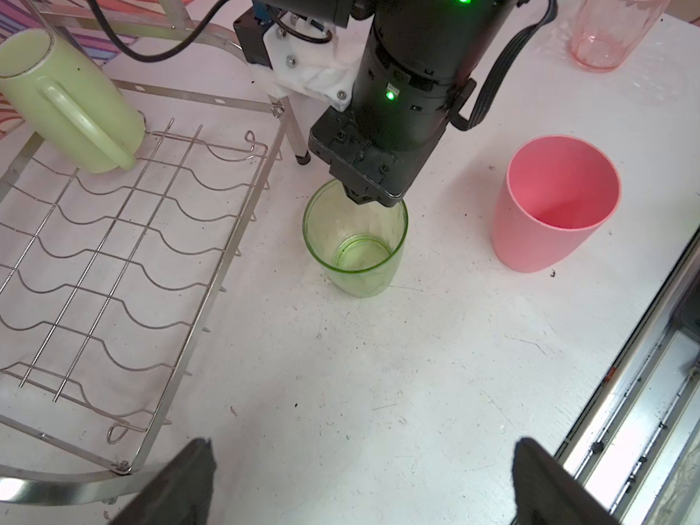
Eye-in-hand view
Query: How wide is the pale-green handled ceramic mug, so I know how far to open the claw? Answer in a sentence.
Result: The span of the pale-green handled ceramic mug from edge to edge is 0.075 meters.
Query: Which is the more faraway one, the pinkish cup at pixel (561, 182) or the dish rack at pixel (49, 327)? Answer in a sentence.
Result: Given the pinkish cup at pixel (561, 182) and the dish rack at pixel (49, 327), the farther one from the lens is the dish rack.
